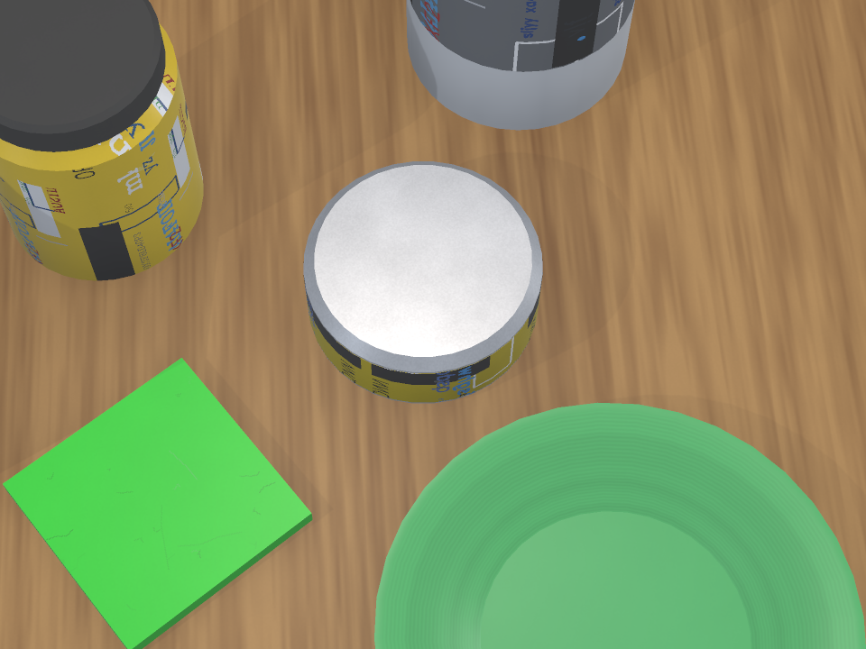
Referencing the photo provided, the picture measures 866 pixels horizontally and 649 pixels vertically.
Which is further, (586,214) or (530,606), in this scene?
(586,214)

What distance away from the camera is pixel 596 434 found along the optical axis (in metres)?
0.603

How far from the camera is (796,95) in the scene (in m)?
0.683

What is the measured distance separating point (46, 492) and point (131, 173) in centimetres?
11.5

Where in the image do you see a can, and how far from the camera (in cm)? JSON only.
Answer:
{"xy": [423, 281], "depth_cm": 60.7}

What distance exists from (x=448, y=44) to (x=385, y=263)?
9.1 centimetres

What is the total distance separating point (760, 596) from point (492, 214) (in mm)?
162

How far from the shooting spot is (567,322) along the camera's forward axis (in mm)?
639

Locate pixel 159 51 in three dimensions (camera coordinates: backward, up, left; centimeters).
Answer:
(-56.8, 8.9, 9.0)

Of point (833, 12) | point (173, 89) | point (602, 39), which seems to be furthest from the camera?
point (833, 12)

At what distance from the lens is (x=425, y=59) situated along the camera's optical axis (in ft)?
2.189

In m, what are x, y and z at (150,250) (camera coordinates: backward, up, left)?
(-0.631, 0.027, 0.103)

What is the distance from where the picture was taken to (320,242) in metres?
0.613

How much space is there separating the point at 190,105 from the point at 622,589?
254mm

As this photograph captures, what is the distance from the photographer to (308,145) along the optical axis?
672 mm

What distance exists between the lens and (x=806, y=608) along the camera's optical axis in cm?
57.9

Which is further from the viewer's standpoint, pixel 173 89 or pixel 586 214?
pixel 586 214

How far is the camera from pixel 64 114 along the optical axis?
55.5 cm
